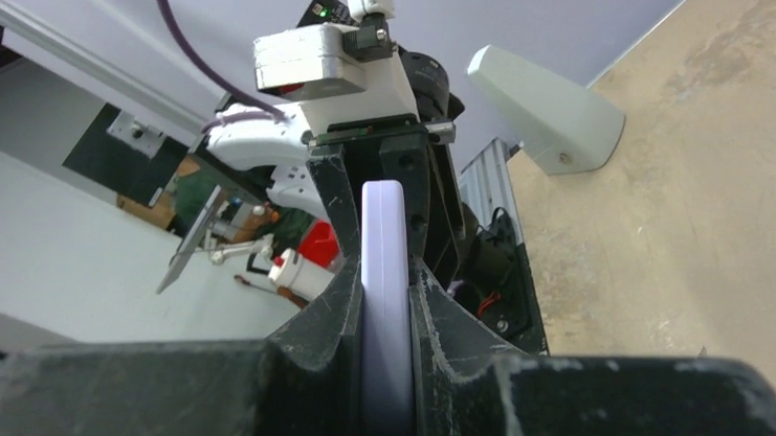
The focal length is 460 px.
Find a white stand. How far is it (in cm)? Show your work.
Pixel: (568, 122)
Edges: (476, 86), (610, 153)
Span in pixels = sqrt((610 - 476)**2 + (153 - 86)**2) = 150 px
Actual span ~ 18.6 cm
Distance from the camera = focal length * actual span / span in pixels = 460 * 18.6 / 150 = 57.0 cm
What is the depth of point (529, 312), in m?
0.539
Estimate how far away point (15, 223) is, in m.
2.623
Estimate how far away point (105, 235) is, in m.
2.854
